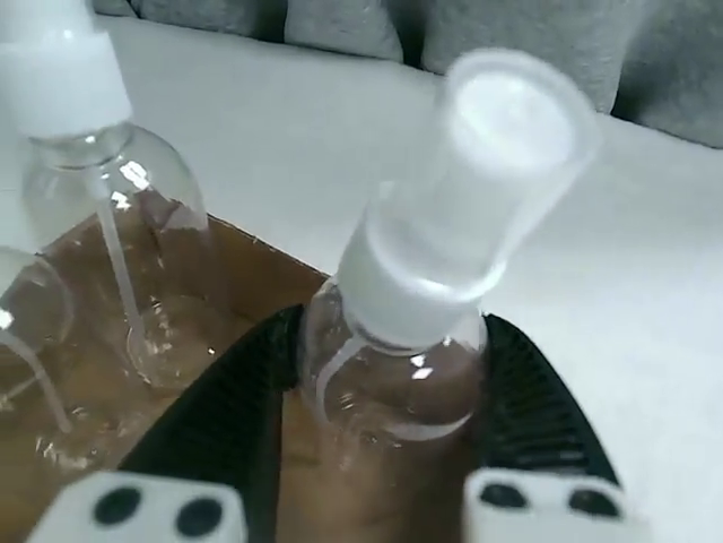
nearer to lens (the point at 668,199 / the point at 659,434): the point at 659,434
the point at 186,83 range from camera: 34 centimeters
camera distance difference the point at 591,256 vs the point at 22,54: 18 centimeters
the point at 612,415 camera depth: 22 centimeters
the point at 702,337 observed depth: 25 centimeters
Euclidean the point at 591,256–the point at 668,199: 7 centimeters
